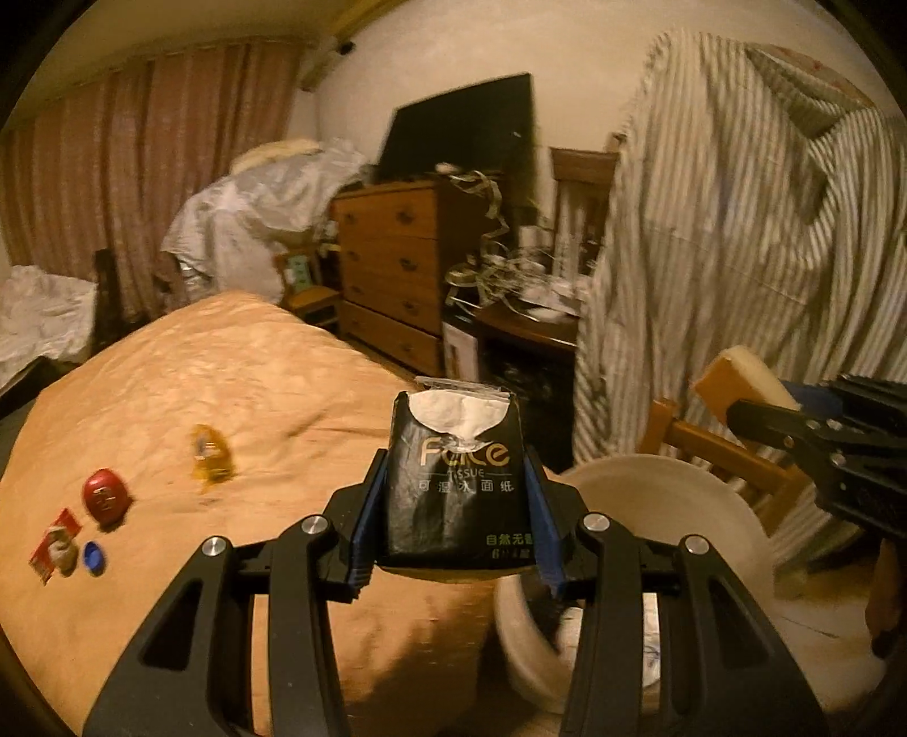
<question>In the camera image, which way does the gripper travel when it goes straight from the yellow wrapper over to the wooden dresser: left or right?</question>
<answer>right</answer>
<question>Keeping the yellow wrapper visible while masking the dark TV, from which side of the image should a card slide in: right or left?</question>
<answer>right</answer>
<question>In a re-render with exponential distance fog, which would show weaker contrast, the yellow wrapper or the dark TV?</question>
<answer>the dark TV</answer>
